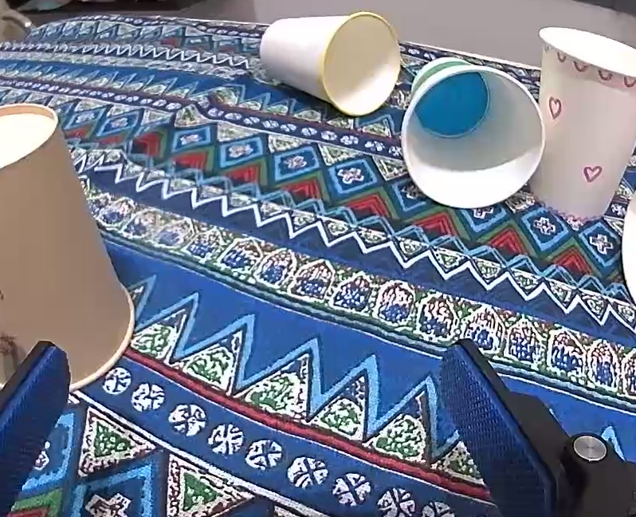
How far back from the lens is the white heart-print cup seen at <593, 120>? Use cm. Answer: 20.7 cm
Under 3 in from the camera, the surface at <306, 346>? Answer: no
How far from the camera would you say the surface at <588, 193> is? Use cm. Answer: 23.3 cm
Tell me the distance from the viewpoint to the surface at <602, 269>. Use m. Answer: 0.216 m
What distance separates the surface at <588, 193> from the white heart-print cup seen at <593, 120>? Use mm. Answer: 42 mm
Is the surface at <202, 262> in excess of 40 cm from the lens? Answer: no
